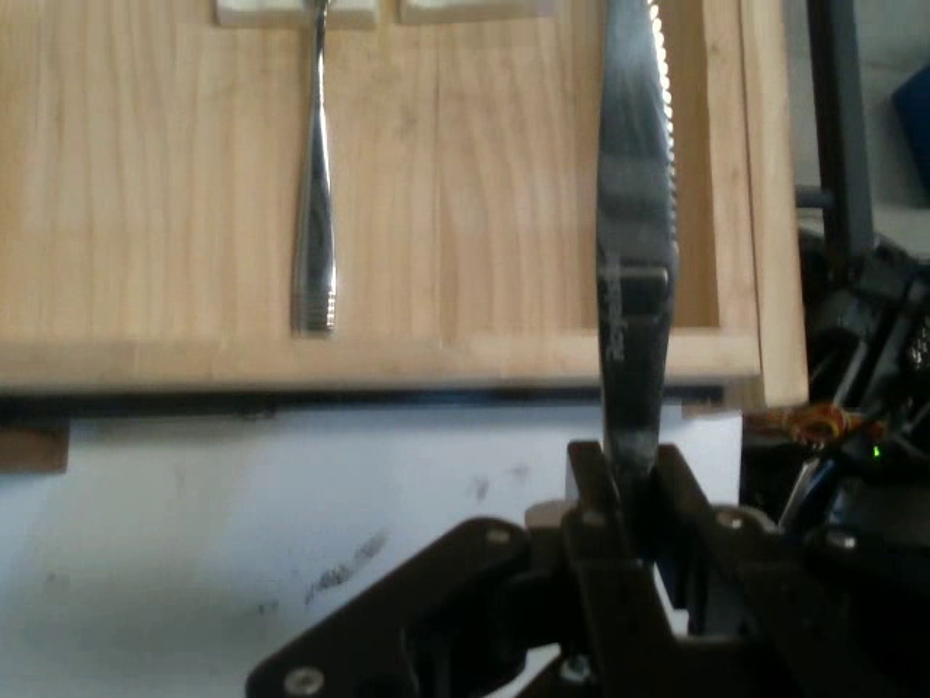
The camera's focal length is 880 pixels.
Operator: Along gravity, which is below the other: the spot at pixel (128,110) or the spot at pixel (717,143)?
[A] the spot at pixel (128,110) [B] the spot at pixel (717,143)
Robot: A
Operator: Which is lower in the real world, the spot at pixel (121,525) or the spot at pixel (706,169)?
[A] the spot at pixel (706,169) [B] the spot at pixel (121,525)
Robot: B
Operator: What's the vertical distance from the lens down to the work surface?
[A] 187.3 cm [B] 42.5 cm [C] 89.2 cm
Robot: B
